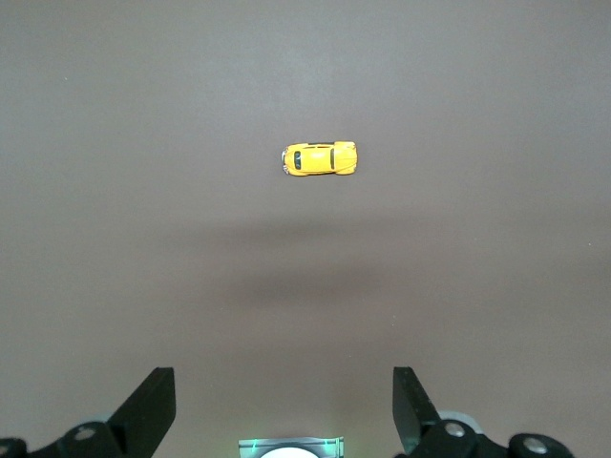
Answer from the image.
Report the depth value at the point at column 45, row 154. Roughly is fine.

About 55 cm.

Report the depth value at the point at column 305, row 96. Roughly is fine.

About 53 cm.

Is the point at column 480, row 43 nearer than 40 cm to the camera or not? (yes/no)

No.

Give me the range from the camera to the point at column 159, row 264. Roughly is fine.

About 60 cm.

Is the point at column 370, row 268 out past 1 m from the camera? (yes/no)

No.

